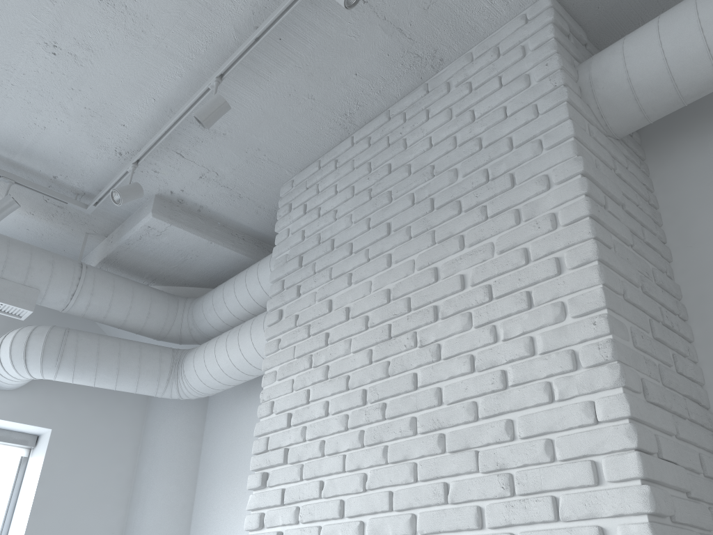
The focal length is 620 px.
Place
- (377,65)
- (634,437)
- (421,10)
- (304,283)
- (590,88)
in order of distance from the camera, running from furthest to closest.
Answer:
(304,283)
(377,65)
(421,10)
(590,88)
(634,437)

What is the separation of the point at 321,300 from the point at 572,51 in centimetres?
140

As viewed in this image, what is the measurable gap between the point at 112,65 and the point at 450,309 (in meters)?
1.79

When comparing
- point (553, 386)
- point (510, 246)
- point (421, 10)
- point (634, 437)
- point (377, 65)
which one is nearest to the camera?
point (634, 437)

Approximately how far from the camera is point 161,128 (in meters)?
3.00

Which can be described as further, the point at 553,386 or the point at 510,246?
the point at 510,246

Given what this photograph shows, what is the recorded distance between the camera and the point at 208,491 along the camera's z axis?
394 cm

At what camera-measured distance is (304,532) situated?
88.3 inches

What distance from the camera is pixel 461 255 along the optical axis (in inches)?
84.8

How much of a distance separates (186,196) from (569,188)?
7.45 ft

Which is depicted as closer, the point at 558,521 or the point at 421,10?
the point at 558,521

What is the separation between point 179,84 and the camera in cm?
275

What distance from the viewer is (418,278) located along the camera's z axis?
227 cm

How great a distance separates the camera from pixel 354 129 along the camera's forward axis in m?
2.98

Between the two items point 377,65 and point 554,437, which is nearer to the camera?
point 554,437

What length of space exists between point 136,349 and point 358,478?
2071 millimetres

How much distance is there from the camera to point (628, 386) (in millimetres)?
1576

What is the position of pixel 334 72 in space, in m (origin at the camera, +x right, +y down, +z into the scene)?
(-0.09, -0.84, 2.67)

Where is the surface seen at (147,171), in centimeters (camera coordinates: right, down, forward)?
(-111, -51, 330)

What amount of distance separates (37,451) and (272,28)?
311 centimetres

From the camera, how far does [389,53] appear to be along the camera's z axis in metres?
2.57

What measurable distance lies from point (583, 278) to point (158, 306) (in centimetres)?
282

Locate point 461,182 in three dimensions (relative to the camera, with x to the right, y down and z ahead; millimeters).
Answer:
(389, -312, 2274)
